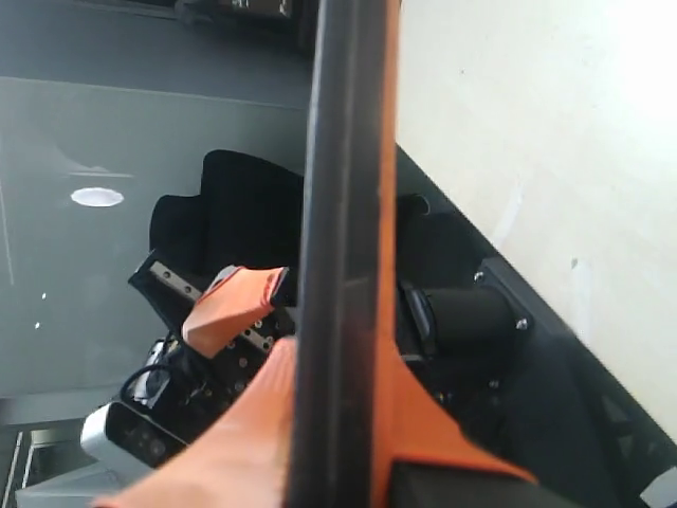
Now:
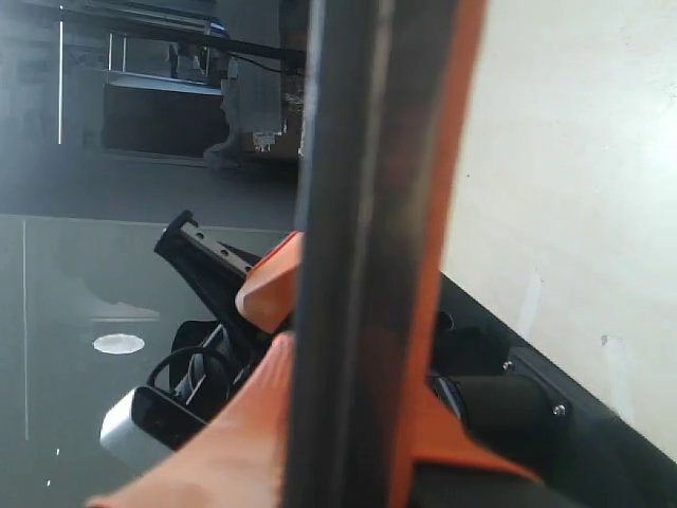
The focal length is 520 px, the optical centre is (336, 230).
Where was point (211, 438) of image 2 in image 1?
on the gripper
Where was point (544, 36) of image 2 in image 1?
out of view
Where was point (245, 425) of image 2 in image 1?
on the gripper
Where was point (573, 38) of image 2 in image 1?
out of view
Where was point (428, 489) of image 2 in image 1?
on the gripper
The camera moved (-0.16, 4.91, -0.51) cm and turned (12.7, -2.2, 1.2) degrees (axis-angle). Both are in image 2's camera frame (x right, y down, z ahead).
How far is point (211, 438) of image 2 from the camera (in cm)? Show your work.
Match in image 1: it moves with the camera, so can't triangulate
Depth by eye ≈ 7.6 cm
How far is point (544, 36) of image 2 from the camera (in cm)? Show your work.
Match in image 1: out of view, so can't triangulate
Depth by eye ≈ 52.4 cm
